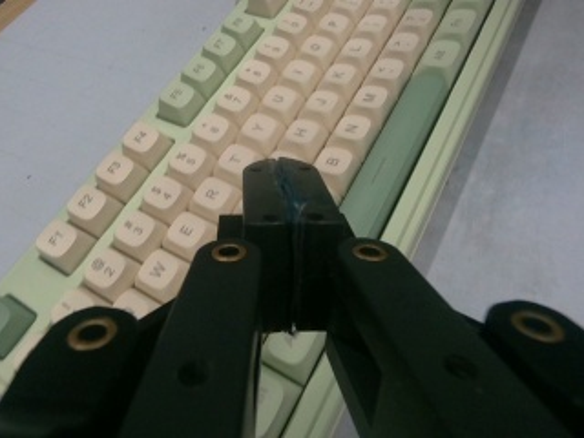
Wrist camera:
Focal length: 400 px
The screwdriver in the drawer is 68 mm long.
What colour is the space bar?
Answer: Green
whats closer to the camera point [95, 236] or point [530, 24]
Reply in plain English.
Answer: Point [95, 236], by the look of it.
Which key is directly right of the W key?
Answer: The E key
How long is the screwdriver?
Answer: The screwdriver is 68 mm long.
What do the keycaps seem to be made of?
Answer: Plastic
